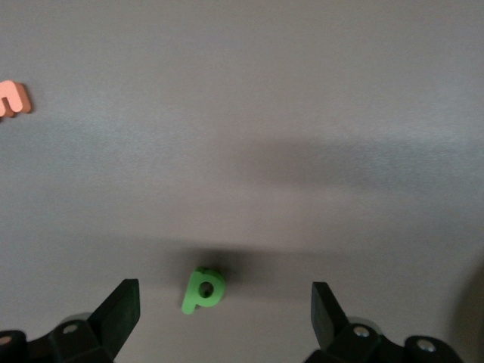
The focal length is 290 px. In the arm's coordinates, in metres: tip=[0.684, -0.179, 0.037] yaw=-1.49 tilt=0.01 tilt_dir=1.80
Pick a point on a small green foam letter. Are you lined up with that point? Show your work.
Small green foam letter: pixel (206, 289)
Where the gripper would land: (230, 268)
Gap right in the image ≈ -0.018 m
Gap up in the image ≈ -0.015 m
Image right, in the arm's axes = (cos(yaw), sin(yaw)) = (cos(-1.49), sin(-1.49)) = (0.081, -0.997)
Image up, in the arm's axes = (-sin(yaw), cos(yaw)) = (0.997, 0.081)
Move = gap right × image right + gap up × image up = -0.018 × (0.081, -0.997) + (-0.015) × (0.997, 0.081) = (-0.016, 0.017) m
Target = tip + move = (0.684, -0.179) + (-0.016, 0.017) = (0.668, -0.162) m
Distance to move = √((-0.016)² + 0.017²) = 0.023 m
Lined up (within 0.02 m)? 0.023 ≥ 0.02, so no
